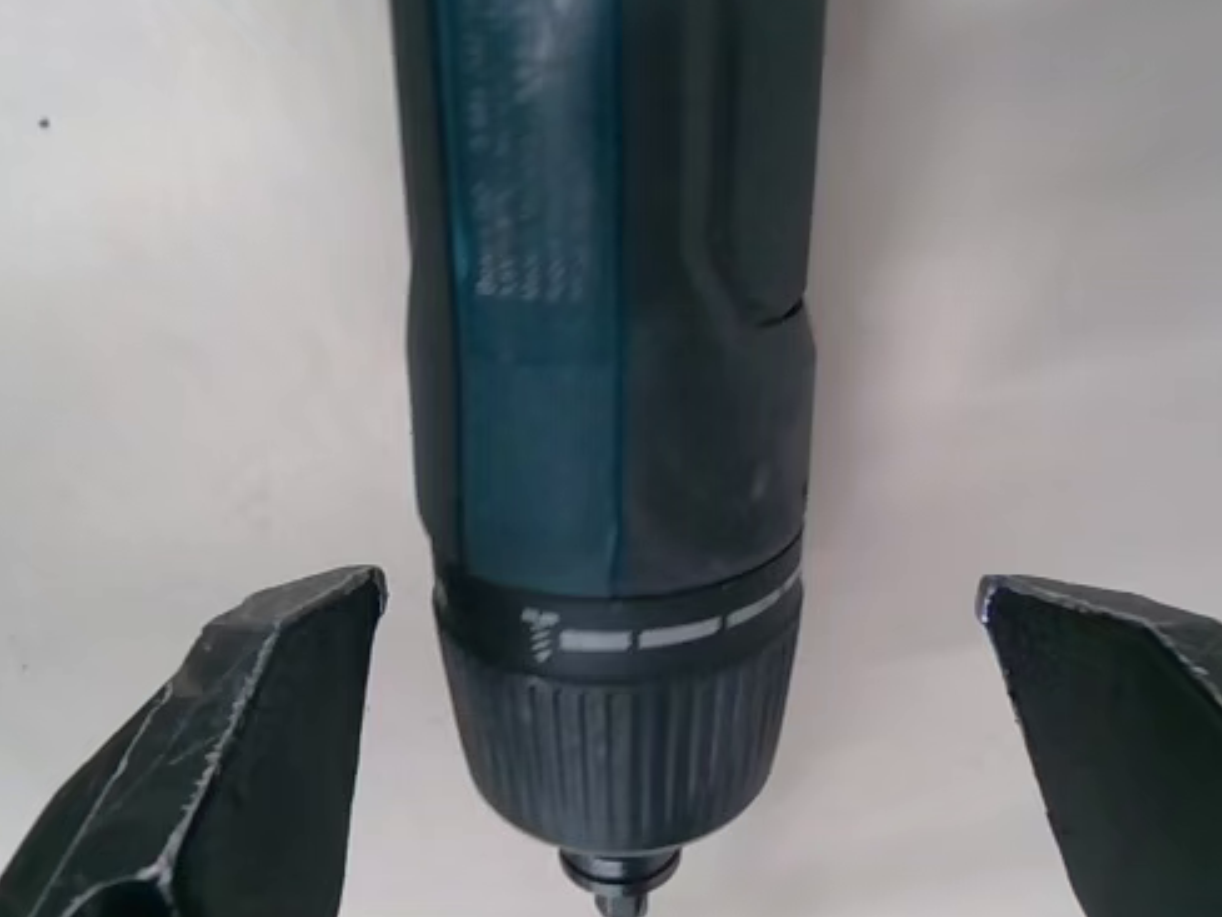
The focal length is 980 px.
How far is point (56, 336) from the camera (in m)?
0.104
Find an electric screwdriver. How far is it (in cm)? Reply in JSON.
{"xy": [608, 56], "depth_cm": 7.0}
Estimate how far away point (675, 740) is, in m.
0.094
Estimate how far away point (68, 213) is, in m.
0.099
